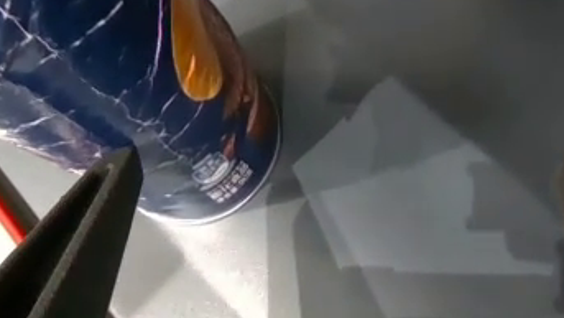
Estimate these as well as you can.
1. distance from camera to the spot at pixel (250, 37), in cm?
About 24.1 cm from the camera.
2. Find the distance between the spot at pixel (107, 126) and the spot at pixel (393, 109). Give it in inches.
About 4.9 in, straight-line.
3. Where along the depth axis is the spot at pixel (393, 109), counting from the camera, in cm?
Depth: 21.7 cm.
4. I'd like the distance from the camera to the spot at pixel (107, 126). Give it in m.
That's 0.126 m.
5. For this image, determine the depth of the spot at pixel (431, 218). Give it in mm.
Its depth is about 200 mm.
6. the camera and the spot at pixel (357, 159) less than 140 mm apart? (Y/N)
N
